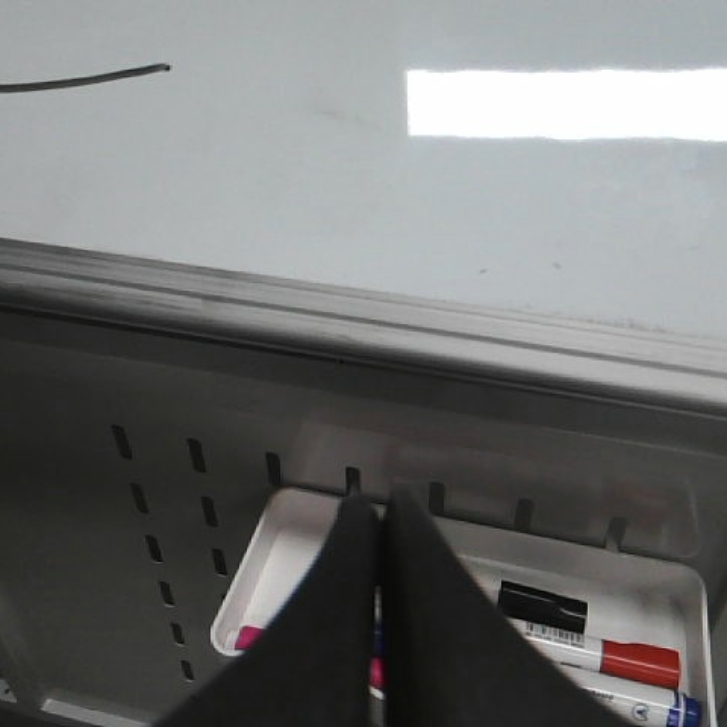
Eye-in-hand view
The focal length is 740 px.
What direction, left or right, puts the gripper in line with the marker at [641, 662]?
Right.
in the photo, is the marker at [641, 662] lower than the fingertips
Yes.
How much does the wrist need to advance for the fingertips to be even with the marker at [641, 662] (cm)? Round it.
14 cm.
